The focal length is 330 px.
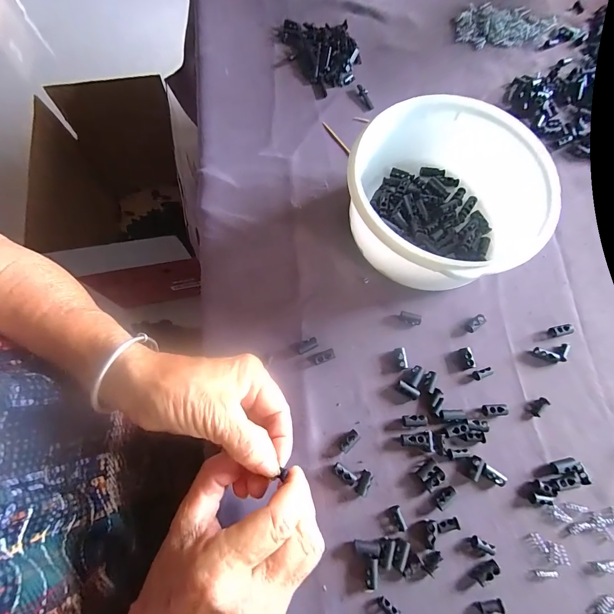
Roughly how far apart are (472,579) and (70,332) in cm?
33.2

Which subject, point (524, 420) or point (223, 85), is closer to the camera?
point (524, 420)

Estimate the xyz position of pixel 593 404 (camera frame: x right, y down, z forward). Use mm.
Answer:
(239, 82, 276)

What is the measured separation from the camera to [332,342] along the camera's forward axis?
0.948 feet

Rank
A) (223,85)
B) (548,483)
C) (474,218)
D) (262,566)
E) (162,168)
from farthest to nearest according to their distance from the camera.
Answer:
(162,168), (223,85), (474,218), (548,483), (262,566)

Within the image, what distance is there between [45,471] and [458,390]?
308 millimetres

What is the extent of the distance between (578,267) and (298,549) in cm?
34.1

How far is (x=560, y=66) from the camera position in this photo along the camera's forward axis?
0.39m

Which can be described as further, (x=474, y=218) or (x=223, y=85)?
(x=223, y=85)

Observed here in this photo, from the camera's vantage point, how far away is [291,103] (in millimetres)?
372

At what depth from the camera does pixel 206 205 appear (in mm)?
324

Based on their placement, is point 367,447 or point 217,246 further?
point 217,246

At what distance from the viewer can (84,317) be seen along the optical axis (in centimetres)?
23.3

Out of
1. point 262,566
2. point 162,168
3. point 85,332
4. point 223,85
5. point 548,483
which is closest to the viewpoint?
point 262,566

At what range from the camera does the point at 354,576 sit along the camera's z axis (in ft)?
0.78

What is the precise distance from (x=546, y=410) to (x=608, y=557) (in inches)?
4.17

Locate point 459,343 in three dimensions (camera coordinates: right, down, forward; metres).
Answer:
(0.135, 0.032, 0.293)

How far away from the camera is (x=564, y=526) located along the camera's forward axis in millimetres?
250

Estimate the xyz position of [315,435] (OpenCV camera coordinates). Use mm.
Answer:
(7, 103, 266)

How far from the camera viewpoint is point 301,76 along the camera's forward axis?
15.01 inches

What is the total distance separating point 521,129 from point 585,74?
21.8 cm

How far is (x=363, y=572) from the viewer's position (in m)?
0.24

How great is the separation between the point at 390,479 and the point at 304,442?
73 mm
